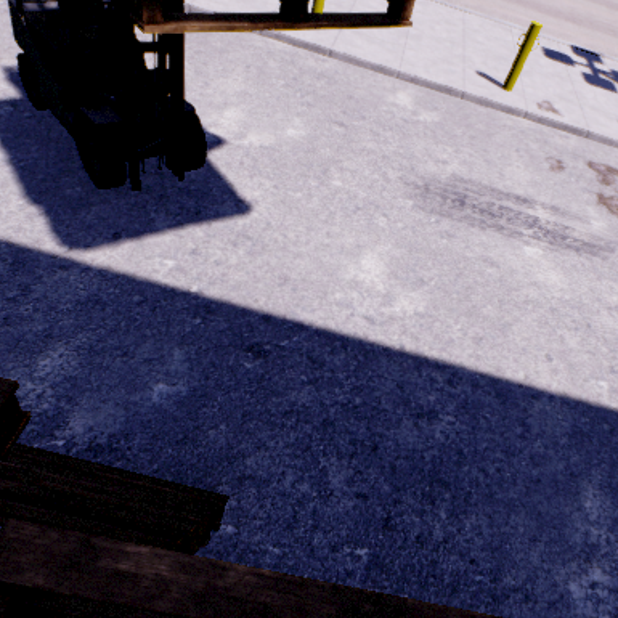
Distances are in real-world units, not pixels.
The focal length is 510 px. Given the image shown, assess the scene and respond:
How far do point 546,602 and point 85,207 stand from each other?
5.59 meters

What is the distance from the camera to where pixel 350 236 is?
6142mm

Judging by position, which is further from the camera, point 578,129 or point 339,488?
point 578,129

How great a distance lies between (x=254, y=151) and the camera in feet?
23.0

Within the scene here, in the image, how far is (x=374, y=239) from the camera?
6187 millimetres

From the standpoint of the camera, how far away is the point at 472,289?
5.88m

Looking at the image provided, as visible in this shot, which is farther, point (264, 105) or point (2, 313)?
point (264, 105)

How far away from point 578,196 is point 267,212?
5.13 meters

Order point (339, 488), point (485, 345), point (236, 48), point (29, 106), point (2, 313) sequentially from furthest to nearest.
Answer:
point (236, 48)
point (29, 106)
point (485, 345)
point (2, 313)
point (339, 488)

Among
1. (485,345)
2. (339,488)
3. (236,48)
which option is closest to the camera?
(339,488)

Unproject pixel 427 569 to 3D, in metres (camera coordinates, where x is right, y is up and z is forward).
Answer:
(0.88, -1.91, 3.60)

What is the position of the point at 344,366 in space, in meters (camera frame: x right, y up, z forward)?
(0.35, -0.56, 4.77)

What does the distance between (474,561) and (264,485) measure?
1.69 m

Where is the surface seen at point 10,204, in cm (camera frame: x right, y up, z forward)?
(-296, 102, 548)

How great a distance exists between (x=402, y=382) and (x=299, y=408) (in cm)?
104

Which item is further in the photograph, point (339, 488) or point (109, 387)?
point (109, 387)

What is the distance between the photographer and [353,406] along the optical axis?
4.48 m

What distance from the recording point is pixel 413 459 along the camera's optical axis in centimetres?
421

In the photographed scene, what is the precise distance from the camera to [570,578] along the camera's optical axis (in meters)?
3.71

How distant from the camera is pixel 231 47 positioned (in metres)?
9.12

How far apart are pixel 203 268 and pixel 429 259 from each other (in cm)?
265

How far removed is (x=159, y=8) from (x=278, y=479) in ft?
10.2

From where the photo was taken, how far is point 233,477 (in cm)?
386
